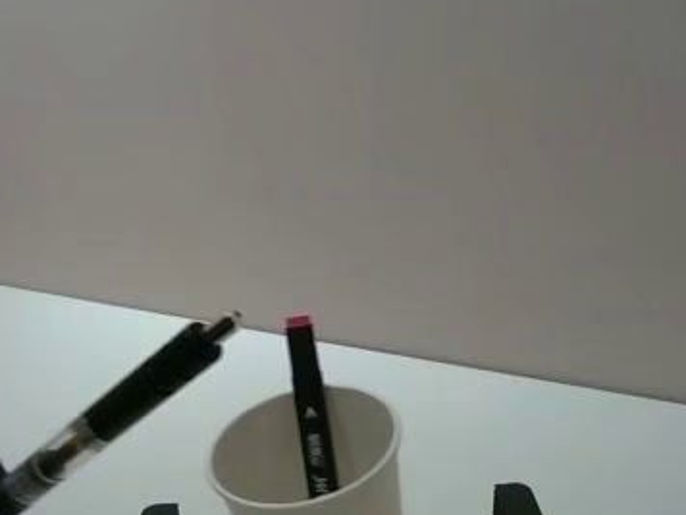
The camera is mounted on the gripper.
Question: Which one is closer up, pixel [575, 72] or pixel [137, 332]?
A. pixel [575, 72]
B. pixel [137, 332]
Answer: A

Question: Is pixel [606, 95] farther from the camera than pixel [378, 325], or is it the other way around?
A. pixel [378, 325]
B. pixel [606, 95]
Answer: A

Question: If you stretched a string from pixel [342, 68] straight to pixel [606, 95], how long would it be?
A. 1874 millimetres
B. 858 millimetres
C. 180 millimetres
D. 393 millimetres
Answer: C

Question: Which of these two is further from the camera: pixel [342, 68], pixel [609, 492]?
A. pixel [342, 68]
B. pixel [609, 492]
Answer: A

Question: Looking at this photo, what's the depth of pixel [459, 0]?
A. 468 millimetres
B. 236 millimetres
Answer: A

